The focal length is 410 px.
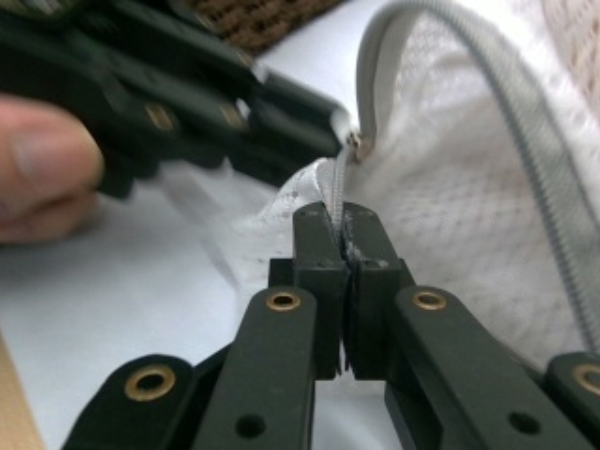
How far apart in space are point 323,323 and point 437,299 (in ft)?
0.07

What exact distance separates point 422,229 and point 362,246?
6.7cm

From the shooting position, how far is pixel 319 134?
13.7 cm

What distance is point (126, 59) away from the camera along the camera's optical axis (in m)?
0.12

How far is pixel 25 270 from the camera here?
0.18m

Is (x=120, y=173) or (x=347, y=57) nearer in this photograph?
(x=120, y=173)

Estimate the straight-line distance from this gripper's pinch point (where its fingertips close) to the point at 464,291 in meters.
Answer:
0.05

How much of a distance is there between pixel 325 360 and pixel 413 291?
0.02m

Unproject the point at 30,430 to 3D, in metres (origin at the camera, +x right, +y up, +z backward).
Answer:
(-0.088, -0.067, -0.134)

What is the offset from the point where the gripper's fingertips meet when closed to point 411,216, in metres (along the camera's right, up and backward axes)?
(0.030, 0.010, -0.036)

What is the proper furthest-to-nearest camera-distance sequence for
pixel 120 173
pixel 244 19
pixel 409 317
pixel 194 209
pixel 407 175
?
pixel 244 19 → pixel 194 209 → pixel 407 175 → pixel 120 173 → pixel 409 317

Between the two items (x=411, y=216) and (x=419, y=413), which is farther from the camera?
(x=411, y=216)

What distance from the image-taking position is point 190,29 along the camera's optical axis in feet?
0.46

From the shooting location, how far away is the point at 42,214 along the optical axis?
152 mm

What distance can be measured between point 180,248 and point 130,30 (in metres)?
0.08

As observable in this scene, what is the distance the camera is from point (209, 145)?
0.13 m

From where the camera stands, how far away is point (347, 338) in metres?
0.09

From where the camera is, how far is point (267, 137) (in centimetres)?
13.0

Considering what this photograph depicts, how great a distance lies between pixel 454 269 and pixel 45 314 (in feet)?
0.51

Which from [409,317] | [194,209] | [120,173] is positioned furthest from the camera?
[194,209]

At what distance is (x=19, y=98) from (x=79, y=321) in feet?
0.28

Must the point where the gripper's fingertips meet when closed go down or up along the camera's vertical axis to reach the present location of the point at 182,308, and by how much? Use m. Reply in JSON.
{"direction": "down", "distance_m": 0.024}

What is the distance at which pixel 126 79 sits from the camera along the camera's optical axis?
112 millimetres

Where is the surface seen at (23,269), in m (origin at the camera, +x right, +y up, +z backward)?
(-0.121, -0.019, -0.180)

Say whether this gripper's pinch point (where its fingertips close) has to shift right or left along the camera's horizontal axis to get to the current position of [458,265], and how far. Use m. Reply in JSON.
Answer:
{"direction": "right", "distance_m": 0.042}

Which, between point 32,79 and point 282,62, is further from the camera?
point 282,62

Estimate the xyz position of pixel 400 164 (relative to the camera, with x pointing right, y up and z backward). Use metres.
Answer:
(0.039, 0.024, -0.157)
